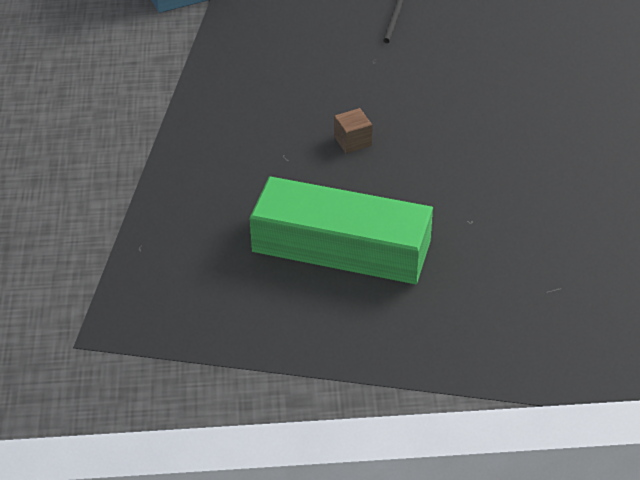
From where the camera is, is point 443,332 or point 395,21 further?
point 395,21

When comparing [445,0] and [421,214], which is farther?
[445,0]

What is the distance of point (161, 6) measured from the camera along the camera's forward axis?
1029 mm

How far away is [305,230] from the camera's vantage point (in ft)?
2.656

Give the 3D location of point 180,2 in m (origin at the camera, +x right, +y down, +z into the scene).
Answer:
(-0.114, -0.195, 1.034)

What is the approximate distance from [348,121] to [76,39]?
25.3cm

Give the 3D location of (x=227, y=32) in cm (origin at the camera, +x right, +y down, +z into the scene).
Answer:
(-7.4, -16.7, 101.4)

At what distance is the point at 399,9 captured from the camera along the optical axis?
3.368ft

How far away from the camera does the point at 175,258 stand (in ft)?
2.746

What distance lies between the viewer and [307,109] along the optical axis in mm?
945

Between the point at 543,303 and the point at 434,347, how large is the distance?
8.0cm

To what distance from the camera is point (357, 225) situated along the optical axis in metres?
0.808

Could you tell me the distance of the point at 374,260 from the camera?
2.661ft

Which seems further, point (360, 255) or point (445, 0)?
point (445, 0)

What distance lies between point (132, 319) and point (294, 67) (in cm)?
27.7

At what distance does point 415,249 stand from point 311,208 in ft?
0.247

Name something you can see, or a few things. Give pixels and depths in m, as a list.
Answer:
- cube (353, 130): 0.896 m

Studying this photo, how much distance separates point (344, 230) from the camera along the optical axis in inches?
31.70
